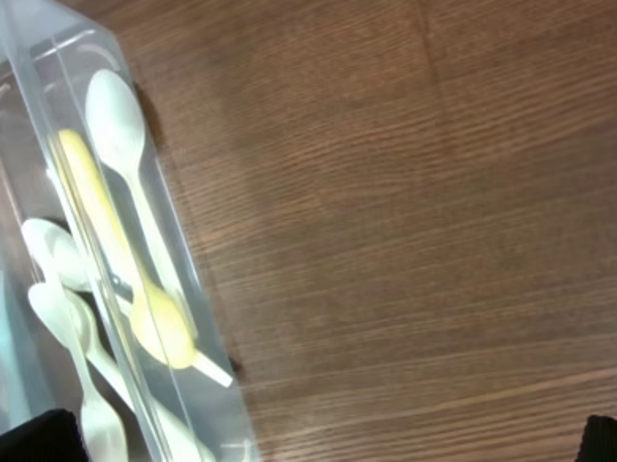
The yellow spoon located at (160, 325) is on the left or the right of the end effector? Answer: left
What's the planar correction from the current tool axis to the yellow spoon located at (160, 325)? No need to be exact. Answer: 10 centimetres left, 9 centimetres down
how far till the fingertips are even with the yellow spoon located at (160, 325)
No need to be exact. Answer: 18 centimetres
